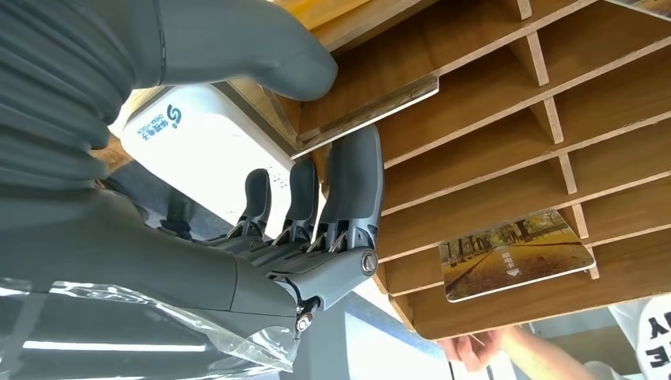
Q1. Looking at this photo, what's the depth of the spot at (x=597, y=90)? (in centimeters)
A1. 14.4 centimeters

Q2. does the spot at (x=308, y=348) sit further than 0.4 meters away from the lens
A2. yes

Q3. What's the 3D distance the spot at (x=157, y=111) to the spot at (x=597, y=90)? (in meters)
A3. 0.226 meters

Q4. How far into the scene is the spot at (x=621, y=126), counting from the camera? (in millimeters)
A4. 130 millimeters

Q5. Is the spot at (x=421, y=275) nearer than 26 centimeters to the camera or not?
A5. yes

